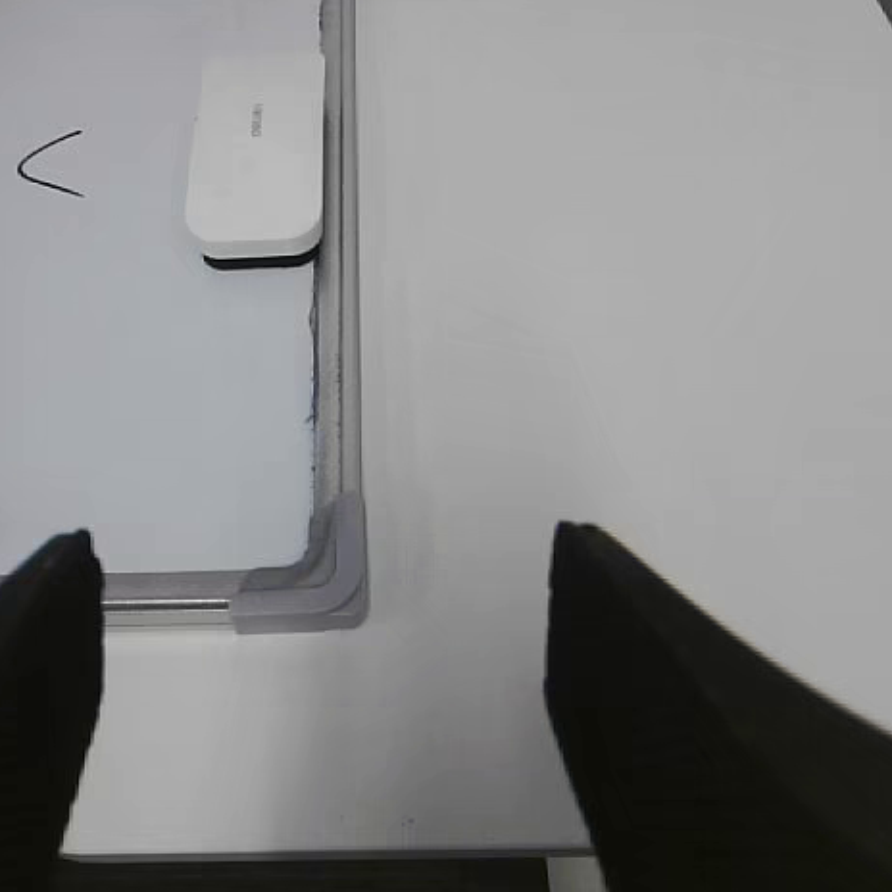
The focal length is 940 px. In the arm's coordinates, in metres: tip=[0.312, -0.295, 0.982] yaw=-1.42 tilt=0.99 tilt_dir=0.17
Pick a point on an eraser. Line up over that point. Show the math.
Eraser: pixel (256, 160)
Where the gripper would land: (339, 815)
Gap right in the picture ≈ -0.030 m
Gap up in the picture ≈ 0.272 m
Picture right, in the arm's axes = (cos(yaw), sin(yaw)) = (cos(-1.42), sin(-1.42)) = (0.150, -0.989)
Picture up, in the arm's axes = (-sin(yaw), cos(yaw)) = (0.989, 0.150)
Move = gap right × picture right + gap up × picture up = -0.030 × (0.150, -0.989) + 0.272 × (0.989, 0.150) = (0.265, 0.070) m
Target = tip + move = (0.312, -0.295) + (0.265, 0.070) = (0.577, -0.225) m
Distance to move = √(0.265² + 0.070²) = 0.274 m
Lined up before the move (within 0.02 m)? 0.274 ≥ 0.02, so no
